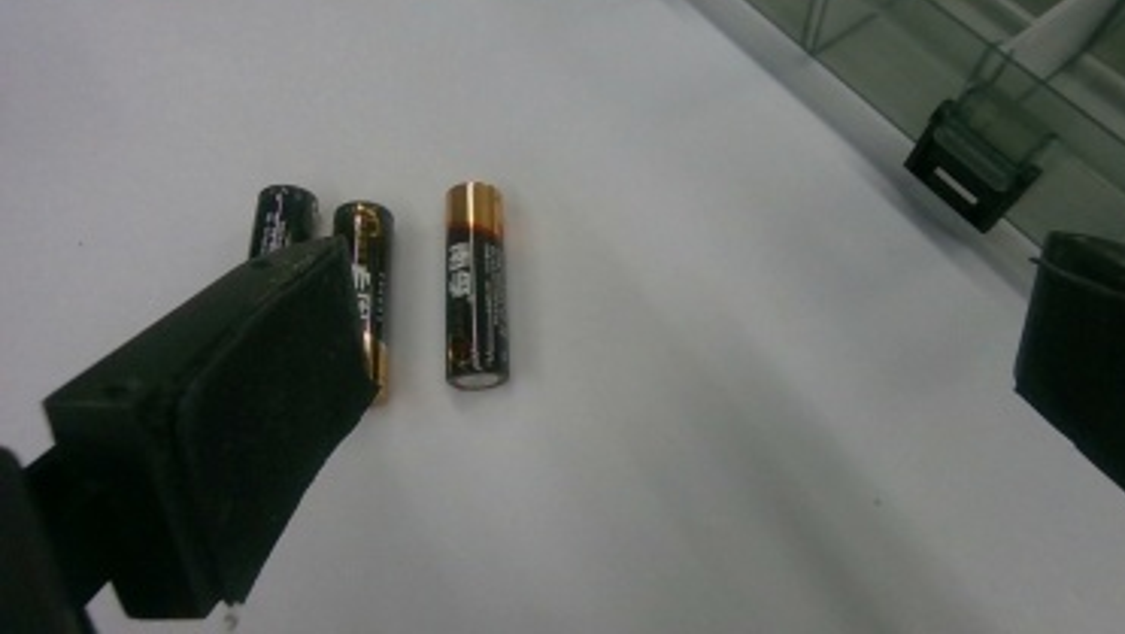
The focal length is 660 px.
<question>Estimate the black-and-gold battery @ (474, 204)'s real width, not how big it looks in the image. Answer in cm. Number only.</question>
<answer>1.3</answer>
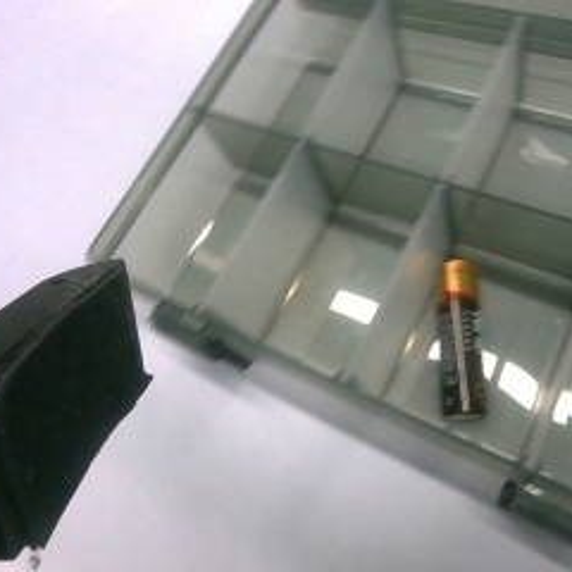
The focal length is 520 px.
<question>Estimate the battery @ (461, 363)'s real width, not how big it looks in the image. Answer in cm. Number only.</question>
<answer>1.2</answer>
